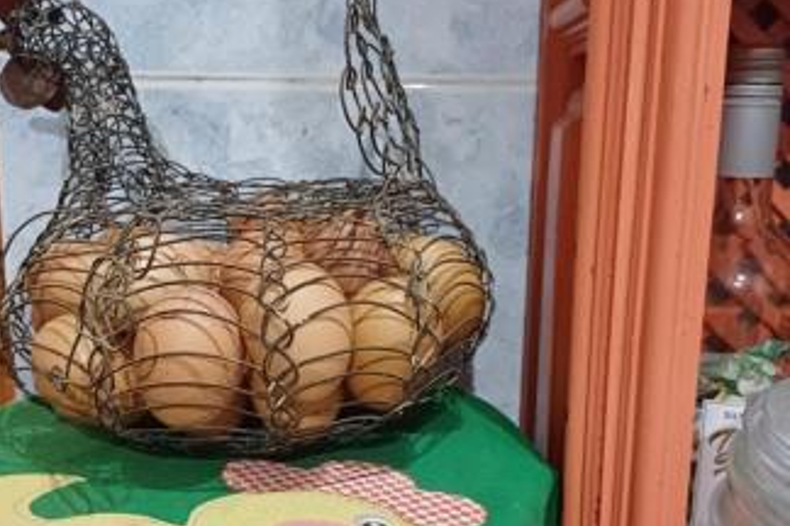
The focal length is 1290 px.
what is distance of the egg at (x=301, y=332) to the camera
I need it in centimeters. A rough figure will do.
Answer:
roughly 51 cm
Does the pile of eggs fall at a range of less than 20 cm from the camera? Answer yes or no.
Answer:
no
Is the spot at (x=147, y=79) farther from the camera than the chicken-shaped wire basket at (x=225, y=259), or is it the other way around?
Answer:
the spot at (x=147, y=79)
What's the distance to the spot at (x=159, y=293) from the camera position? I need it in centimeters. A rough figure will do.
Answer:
roughly 52 cm
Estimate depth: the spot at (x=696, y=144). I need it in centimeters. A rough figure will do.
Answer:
roughly 49 cm
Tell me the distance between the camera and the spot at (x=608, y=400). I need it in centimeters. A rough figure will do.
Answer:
roughly 52 cm
